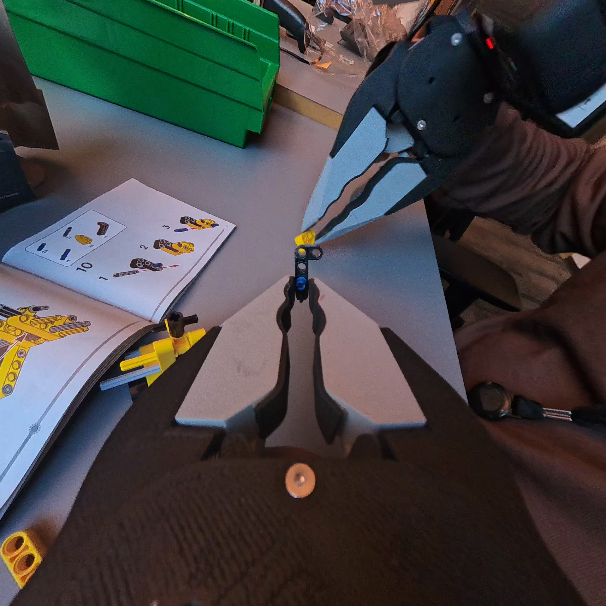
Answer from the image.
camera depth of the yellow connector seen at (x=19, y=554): 9.6 centimetres
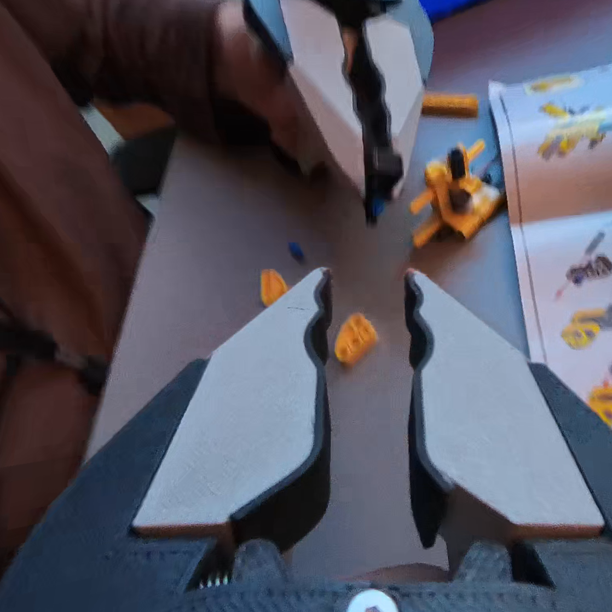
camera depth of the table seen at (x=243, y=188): 33.2 centimetres
